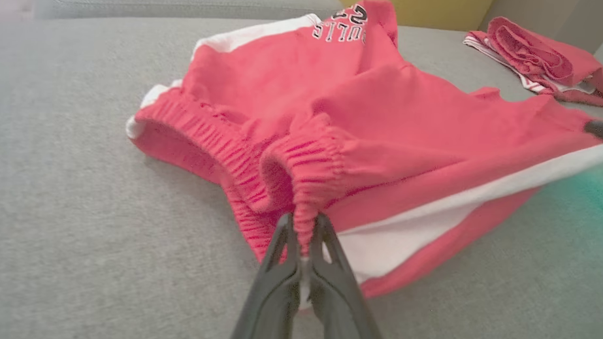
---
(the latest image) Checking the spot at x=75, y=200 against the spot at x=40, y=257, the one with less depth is the spot at x=40, y=257.
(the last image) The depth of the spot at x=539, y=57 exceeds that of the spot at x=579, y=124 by 12.9 centimeters.
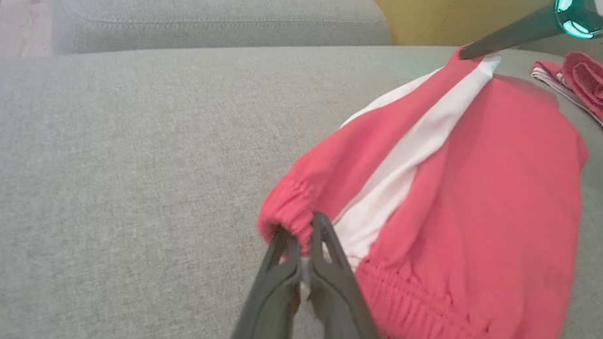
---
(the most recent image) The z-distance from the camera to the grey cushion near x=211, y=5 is 48.0 centimeters.
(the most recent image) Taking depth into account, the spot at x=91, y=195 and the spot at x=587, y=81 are 52.0 centimeters apart.
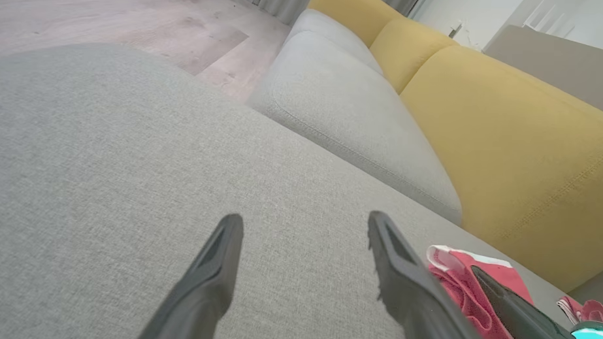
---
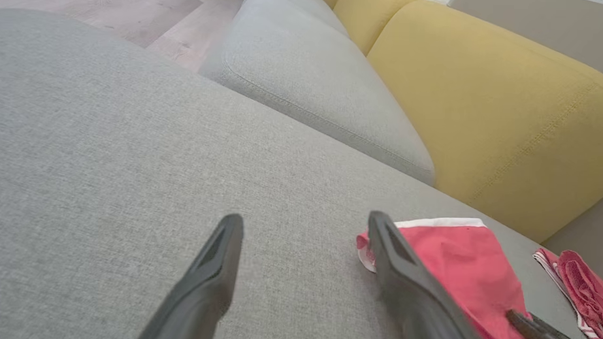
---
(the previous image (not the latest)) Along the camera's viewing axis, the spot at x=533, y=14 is 163.5 centimeters out.
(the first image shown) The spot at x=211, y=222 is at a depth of 17.1 centimeters.
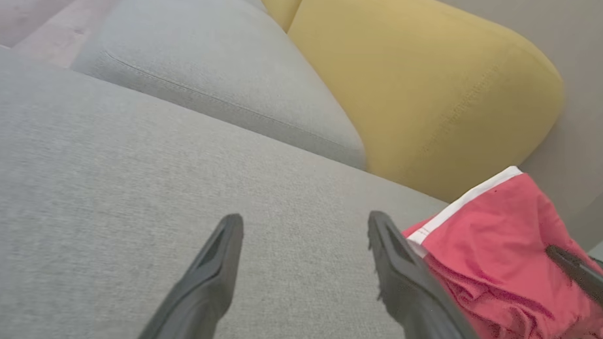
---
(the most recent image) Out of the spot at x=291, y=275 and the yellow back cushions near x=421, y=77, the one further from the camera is the yellow back cushions near x=421, y=77.
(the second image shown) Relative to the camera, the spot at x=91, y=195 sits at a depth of 18.0 centimeters.
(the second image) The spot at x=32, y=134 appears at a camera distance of 20.7 centimeters.
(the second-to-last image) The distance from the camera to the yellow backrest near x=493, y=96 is 75.7 centimeters.
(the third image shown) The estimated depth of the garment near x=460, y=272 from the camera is 24.6 centimeters.
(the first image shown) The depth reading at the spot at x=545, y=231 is 22.5 centimeters.
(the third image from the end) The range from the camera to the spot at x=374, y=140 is 71.1 centimeters.
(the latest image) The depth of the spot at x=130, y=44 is 50.9 centimeters.
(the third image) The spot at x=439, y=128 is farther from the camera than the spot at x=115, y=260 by 96.3 centimeters.
